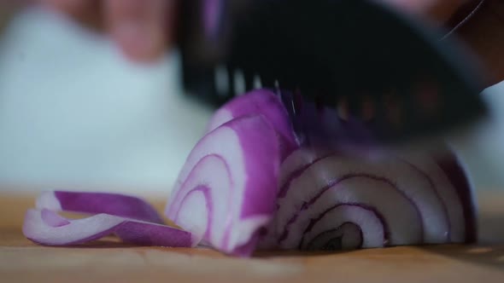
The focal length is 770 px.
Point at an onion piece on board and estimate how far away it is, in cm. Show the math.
Pixel: (370, 201)
Edge pixels: (278, 203), (471, 198)
Apparent size = √((471 - 278)² + (203 - 198)²) = 193 px
Real size ≈ 6.8 cm
Distance from the camera = focal length × real size / apparent size = 770 × 6.8 / 193 = 27.1 cm
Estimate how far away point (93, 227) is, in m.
0.257
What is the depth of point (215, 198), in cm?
25.6
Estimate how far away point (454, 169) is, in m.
0.278
